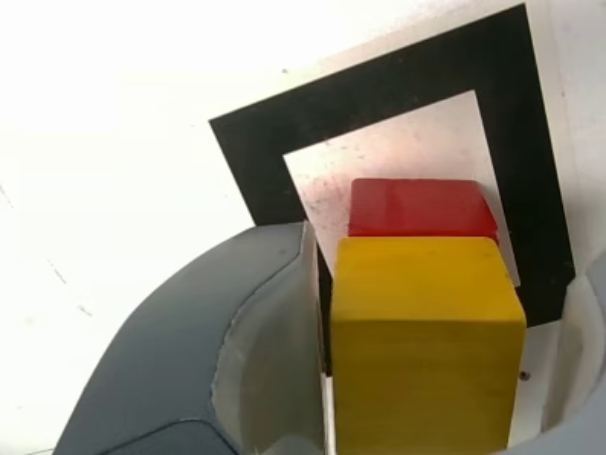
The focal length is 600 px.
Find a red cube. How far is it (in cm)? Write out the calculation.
Position in the image: (420, 209)
Edge pixels: (349, 204), (491, 213)
Apparent size = √((491 - 349)² + (213 - 204)²) = 142 px
Physical size ≈ 4.0 cm
Distance = focal length · physical size / apparent size = 600 · 4.0 / 142 = 16.9 cm
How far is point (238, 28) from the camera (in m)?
0.17
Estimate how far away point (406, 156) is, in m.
0.19
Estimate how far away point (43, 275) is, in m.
0.22
